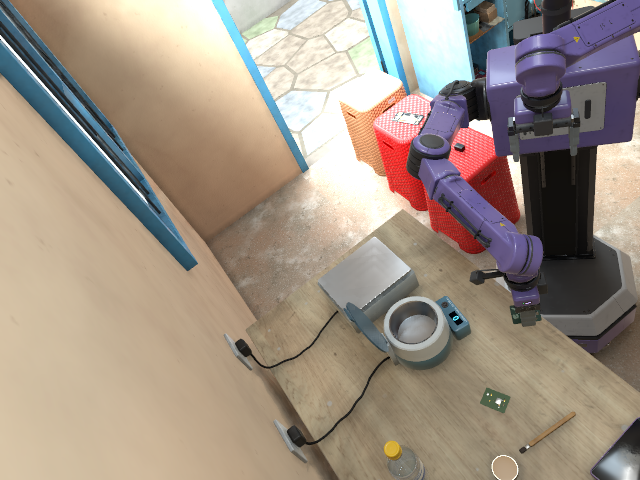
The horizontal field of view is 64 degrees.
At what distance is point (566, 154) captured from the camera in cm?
162.0

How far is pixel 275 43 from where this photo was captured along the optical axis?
15.151ft

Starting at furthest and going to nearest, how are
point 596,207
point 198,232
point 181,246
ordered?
point 198,232
point 596,207
point 181,246

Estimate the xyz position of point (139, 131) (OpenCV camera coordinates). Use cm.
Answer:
(-93.5, -56.2, 265.1)

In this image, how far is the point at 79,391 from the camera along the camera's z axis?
0.420 metres

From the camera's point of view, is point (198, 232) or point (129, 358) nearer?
point (129, 358)

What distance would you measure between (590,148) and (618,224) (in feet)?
2.987

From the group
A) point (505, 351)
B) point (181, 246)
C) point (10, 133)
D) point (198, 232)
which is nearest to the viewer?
point (10, 133)

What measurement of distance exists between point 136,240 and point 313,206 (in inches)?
79.50

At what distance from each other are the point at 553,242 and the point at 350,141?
5.555ft

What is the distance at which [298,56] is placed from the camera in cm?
431.7

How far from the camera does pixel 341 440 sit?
123.0 cm

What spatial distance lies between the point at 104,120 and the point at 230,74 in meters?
0.798

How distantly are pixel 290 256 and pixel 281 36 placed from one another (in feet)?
8.621

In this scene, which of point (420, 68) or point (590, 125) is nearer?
point (590, 125)

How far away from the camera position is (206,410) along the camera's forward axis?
0.713m

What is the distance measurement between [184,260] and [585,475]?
1.118 meters

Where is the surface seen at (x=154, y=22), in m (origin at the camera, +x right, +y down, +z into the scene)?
(-0.781, -1.026, 2.415)

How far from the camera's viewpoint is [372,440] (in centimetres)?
120.3

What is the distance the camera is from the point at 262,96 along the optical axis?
289.6 centimetres

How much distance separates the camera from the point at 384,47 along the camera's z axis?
10.582ft

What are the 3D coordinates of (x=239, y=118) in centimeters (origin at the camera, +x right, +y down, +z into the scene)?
(-45.6, -68.9, 290.4)

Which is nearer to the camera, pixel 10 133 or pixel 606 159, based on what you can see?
pixel 10 133
